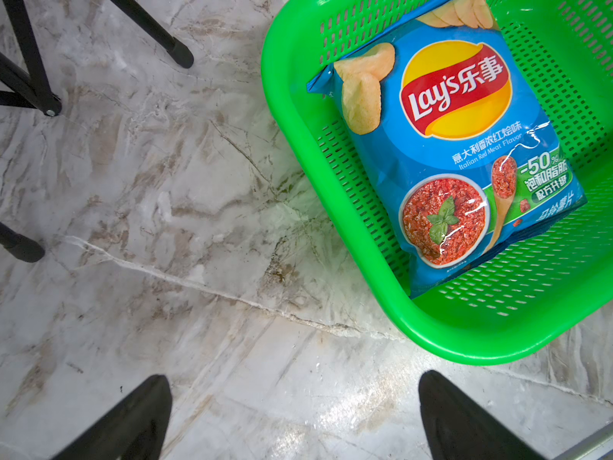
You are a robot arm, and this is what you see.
1. If the blue chip bag seen at (472, 178) swapped spots with whatever lies at the centre of the frame, would the blue chip bag seen at (472, 178) head right or left?
left
2. If someone blew on the blue chip bag seen at (472, 178) from the side facing away from the middle of the photo, which way would it drift in the image, left or right?
left
